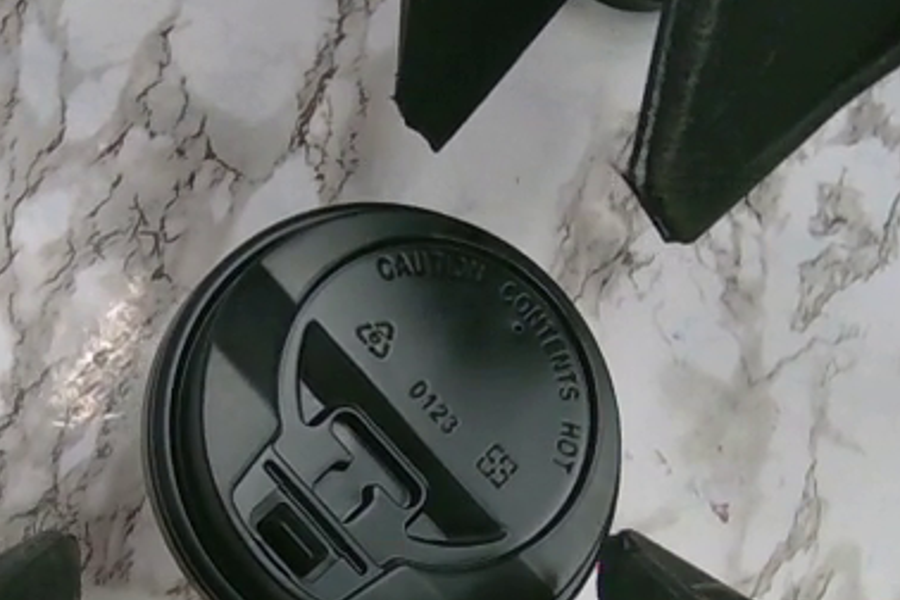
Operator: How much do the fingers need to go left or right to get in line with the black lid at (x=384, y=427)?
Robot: Right: 0.3 inches
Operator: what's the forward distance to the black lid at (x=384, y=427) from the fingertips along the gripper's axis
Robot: Roughly 0.9 inches
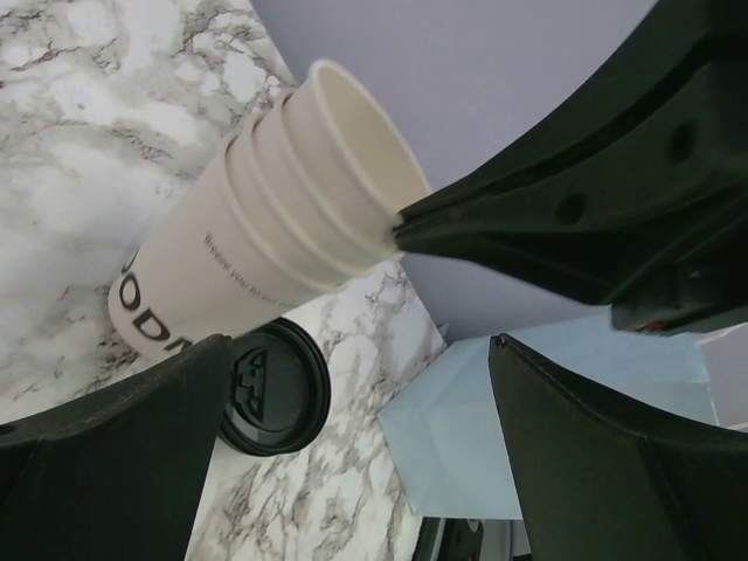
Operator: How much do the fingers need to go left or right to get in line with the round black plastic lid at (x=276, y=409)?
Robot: Left: 2.5 inches
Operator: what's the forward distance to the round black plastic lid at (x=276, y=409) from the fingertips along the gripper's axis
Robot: Roughly 2.1 inches
